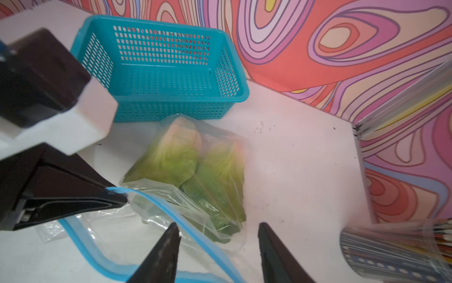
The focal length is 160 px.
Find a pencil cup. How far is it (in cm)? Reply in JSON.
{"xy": [391, 255], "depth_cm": 25.5}
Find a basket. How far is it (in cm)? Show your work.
Pixel: (159, 24)
Edge pixels: (158, 21), (161, 120)
Span in pixels = √((161 − 158)² + (120 − 21)²) = 99 px
Real span ≈ 24.9 cm
Distance = focal length × real span ÷ span in pixels = 160 × 24.9 ÷ 99 = 40.2 cm
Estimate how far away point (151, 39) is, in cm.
43.6
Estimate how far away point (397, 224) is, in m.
0.270
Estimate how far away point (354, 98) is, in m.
0.518
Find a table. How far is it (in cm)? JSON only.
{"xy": [293, 159], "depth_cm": 42.2}
